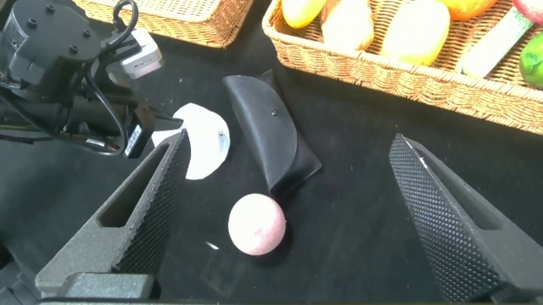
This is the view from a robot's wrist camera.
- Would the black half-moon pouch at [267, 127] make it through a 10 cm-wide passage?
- yes
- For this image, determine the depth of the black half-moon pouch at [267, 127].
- 34.0 cm, roughly.
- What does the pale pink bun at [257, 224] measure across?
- Close to 6.6 cm.
